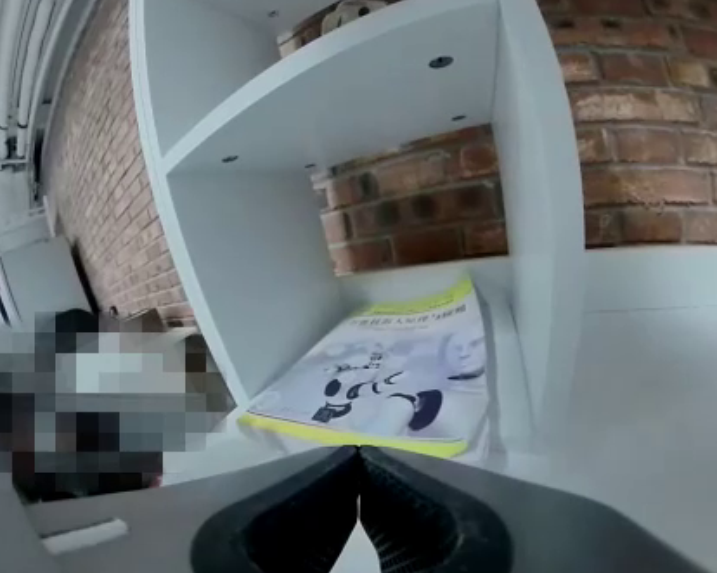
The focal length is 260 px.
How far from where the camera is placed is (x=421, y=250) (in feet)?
1.413

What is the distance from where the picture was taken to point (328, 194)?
0.476 m

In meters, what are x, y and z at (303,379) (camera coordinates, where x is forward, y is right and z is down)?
(0.234, -0.052, 0.088)

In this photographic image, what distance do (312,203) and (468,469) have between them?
375 mm

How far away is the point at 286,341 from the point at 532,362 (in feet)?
0.841

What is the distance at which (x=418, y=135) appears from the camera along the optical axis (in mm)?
291

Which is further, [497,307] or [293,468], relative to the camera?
[497,307]

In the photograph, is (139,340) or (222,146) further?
(139,340)

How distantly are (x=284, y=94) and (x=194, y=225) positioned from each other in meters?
0.144

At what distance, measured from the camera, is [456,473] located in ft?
0.232

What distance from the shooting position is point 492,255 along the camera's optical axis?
1.256ft

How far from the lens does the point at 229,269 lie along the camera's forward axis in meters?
0.247

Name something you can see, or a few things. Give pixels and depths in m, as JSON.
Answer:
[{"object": "shelf", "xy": [324, 90], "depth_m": 0.146}, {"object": "book", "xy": [395, 376], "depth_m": 0.205}]

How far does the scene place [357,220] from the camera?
1.529ft

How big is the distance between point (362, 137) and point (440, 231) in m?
0.205

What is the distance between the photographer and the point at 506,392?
0.177 metres

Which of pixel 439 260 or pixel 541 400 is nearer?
pixel 541 400

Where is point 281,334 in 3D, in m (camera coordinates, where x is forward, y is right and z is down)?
(0.301, -0.092, 0.057)
